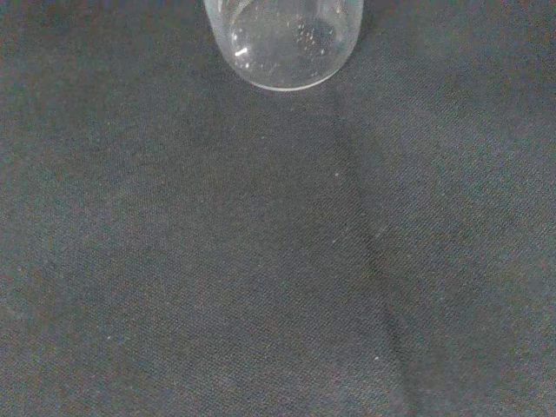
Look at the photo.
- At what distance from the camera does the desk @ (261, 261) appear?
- About 16.2 centimetres
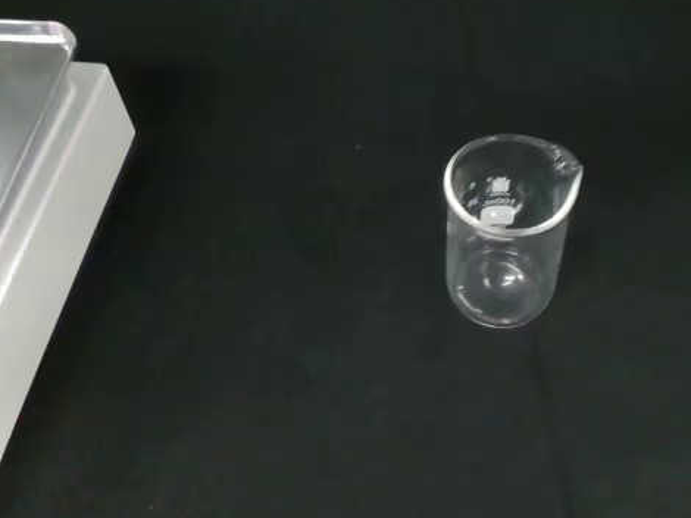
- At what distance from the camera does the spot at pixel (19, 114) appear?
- About 40.2 centimetres
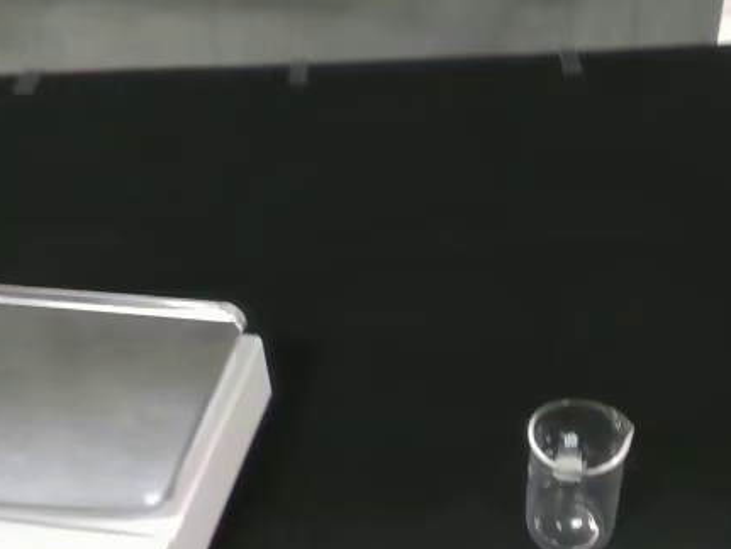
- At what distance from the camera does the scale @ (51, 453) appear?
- About 55.9 centimetres
